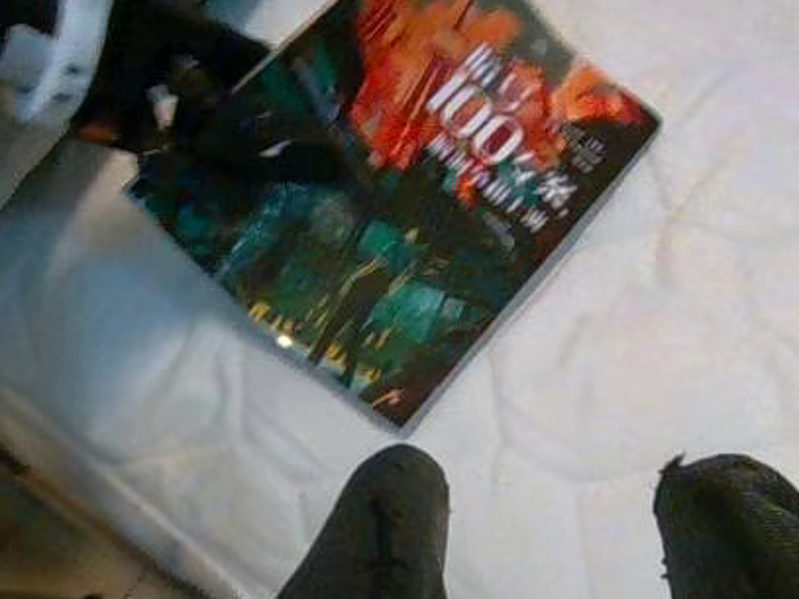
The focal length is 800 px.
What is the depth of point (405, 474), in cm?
9.1
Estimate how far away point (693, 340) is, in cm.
31.4
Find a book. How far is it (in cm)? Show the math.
Position in the image: (387, 187)
Edges: (252, 318), (551, 29)
Apparent size = sqrt((551 - 252)^2 + (318 - 29)^2) = 416 px
Real size: about 18.7 cm
Distance = focal length * real size / apparent size = 800 * 18.7 / 416 = 36.0 cm
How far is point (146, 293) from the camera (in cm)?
34.2
